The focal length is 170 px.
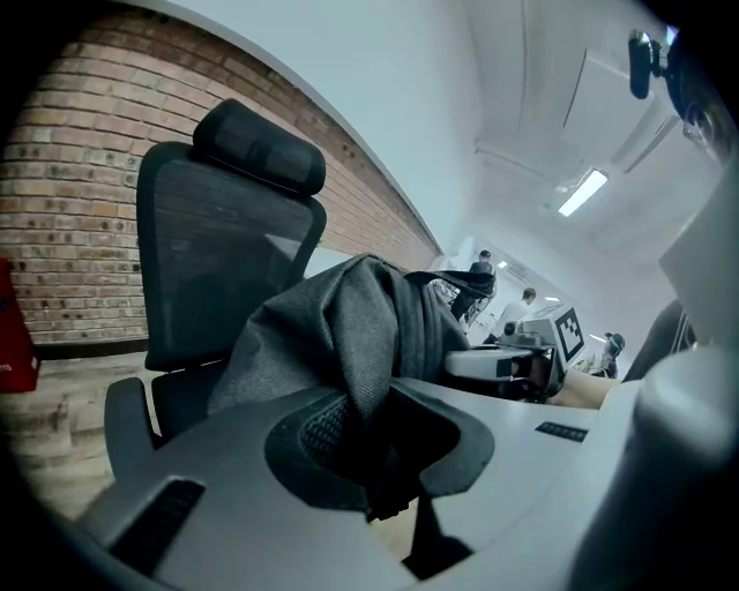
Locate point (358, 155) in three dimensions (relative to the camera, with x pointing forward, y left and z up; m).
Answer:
(0.907, 0.073, 0.865)

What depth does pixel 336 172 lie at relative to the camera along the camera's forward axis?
89.1 cm

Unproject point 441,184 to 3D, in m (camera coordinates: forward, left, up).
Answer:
(1.595, -0.756, 1.180)

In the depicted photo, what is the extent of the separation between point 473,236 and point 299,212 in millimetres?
3924

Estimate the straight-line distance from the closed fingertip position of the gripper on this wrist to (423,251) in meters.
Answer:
2.86

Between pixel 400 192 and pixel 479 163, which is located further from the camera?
pixel 479 163

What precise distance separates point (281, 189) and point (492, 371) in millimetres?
580

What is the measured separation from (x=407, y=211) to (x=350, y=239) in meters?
0.76

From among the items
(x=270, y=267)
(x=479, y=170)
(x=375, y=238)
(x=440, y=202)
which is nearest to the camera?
(x=270, y=267)

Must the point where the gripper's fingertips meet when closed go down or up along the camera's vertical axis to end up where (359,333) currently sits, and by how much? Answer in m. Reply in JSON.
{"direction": "up", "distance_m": 0.032}

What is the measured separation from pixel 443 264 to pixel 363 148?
10.488 feet

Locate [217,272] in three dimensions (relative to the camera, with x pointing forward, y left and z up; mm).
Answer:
(353, 382, 55)

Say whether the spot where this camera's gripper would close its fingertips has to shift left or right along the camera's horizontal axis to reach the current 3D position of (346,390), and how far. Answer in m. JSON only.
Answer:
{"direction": "left", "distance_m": 0.020}

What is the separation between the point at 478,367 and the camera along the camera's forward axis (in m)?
0.15

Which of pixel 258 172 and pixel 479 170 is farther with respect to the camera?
pixel 479 170

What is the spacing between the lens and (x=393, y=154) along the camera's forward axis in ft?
3.07

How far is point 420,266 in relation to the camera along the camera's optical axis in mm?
3092

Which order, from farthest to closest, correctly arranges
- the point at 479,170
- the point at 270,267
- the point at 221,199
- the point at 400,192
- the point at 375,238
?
1. the point at 479,170
2. the point at 375,238
3. the point at 400,192
4. the point at 270,267
5. the point at 221,199

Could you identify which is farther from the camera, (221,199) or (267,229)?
(267,229)

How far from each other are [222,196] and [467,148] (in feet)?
7.93

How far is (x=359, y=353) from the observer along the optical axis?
0.292 feet

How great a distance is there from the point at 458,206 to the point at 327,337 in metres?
2.96

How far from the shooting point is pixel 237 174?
30.4 centimetres

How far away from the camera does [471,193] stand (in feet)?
8.01

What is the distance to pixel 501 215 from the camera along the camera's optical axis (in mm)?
2700

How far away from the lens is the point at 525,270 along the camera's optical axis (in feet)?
9.34

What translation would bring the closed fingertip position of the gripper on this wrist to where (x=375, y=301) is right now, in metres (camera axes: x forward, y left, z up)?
(-0.007, 0.005, 0.049)
